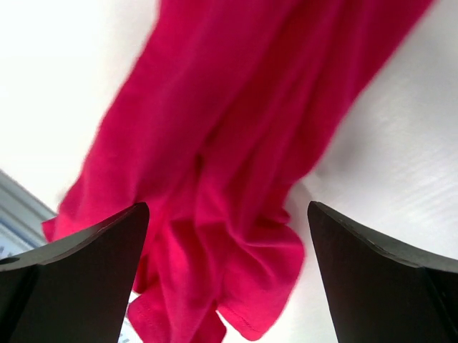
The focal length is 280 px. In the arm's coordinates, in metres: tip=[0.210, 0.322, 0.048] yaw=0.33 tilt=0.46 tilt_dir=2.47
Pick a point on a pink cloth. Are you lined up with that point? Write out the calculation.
Pink cloth: at (237, 93)
Where the gripper would land: (227, 207)
Gap right in the image ~ 0.003 m
Gap up in the image ~ 0.057 m
Image right, in the arm's axes = (cos(yaw), sin(yaw)) = (cos(0.33), sin(0.33)) = (0.946, 0.324)
Image up, in the arm's axes = (-sin(yaw), cos(yaw)) = (-0.324, 0.946)
Move = gap right * image right + gap up * image up = 0.003 * (0.946, 0.324) + 0.057 * (-0.324, 0.946) = (-0.016, 0.055) m
Target = tip + move = (0.210, 0.322) + (-0.016, 0.055) = (0.194, 0.377) m
Distance to move = sqrt((-0.016)**2 + 0.055**2) = 0.057 m
Lined up (within 0.02 m)? 0.057 >= 0.02, so no
